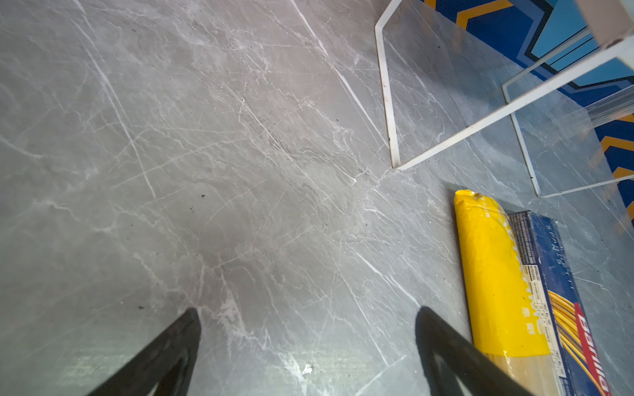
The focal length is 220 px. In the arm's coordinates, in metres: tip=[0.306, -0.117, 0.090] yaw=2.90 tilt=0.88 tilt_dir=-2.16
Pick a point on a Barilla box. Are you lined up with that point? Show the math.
Barilla box: pixel (564, 326)
Where the gripper would land if it went straight down: (265, 305)
Gap right in the picture ~ 0.295 m
Gap up in the picture ~ -0.025 m
Picture right, in the arm's axes = (cos(yaw), sin(yaw)) = (cos(2.90), sin(2.90)) = (-0.971, 0.239)
Picture up, in the arm's axes = (-sin(yaw), cos(yaw)) = (-0.239, -0.971)
Move = gap right * picture right + gap up * picture up = 0.295 * (-0.971, 0.239) + (-0.025) * (-0.239, -0.971) = (-0.280, 0.095) m
Target = tip + move = (0.306, -0.117) + (-0.280, 0.095) = (0.026, -0.022) m
Distance to move = sqrt((-0.280)**2 + 0.095**2) = 0.296 m
Lined up (within 0.02 m)? 0.296 >= 0.02, so no
